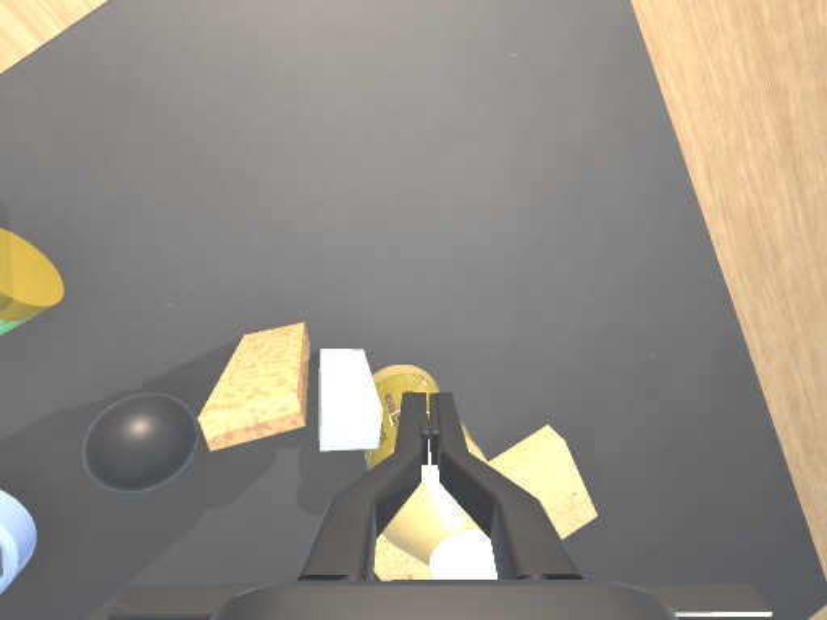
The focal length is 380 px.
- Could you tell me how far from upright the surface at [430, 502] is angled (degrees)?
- approx. 33°
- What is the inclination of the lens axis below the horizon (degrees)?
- approx. 69°
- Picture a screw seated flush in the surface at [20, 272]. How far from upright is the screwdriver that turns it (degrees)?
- approx. 90°
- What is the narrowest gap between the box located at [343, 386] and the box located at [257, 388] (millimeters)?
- approx. 8 mm
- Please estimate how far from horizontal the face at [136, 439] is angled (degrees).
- approx. 36°
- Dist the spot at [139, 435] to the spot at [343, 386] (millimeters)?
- approx. 113 mm
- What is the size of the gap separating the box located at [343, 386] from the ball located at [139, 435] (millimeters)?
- approx. 77 mm
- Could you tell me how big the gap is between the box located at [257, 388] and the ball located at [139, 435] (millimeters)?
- approx. 42 mm
